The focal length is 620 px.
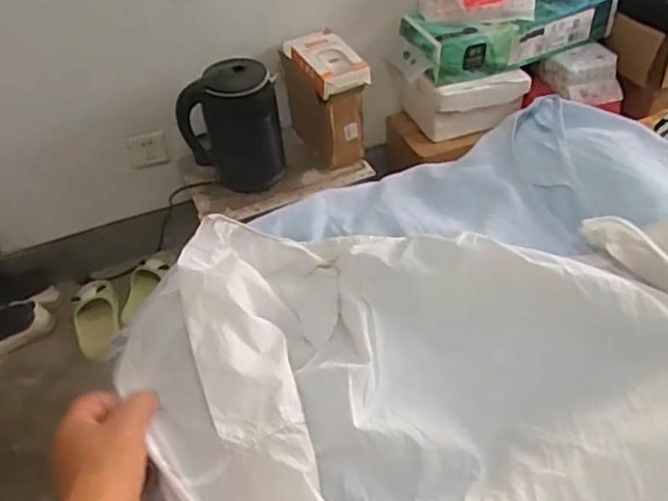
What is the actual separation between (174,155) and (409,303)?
1.102m

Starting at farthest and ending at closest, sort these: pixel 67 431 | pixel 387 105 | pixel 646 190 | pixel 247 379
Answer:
1. pixel 387 105
2. pixel 646 190
3. pixel 247 379
4. pixel 67 431

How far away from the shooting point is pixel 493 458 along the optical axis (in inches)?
14.99

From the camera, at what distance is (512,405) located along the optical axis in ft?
1.322

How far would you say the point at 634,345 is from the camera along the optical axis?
15.48 inches

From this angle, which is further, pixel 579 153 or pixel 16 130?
pixel 16 130

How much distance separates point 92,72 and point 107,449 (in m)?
1.216

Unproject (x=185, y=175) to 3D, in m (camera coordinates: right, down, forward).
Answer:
(-0.347, -0.176, 1.458)

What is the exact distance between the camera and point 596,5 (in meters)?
1.492

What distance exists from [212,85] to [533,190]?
32.44 inches

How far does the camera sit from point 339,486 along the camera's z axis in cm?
37.8

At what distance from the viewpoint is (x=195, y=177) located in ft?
4.809

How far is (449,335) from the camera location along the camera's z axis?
435 mm

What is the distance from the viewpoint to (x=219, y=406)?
1.327ft

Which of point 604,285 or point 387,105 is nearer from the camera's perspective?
point 604,285

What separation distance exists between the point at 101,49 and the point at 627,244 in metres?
1.219

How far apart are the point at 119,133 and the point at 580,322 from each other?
129.4 cm

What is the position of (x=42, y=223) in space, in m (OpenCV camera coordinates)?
(-0.721, -0.067, 1.541)

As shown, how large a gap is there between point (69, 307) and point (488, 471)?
1302mm

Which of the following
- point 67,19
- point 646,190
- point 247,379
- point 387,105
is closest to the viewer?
point 247,379

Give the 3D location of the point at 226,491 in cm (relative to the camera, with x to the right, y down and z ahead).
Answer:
(-6.5, 14.5, 37.5)

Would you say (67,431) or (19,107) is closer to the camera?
(67,431)

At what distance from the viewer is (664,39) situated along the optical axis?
4.746 ft
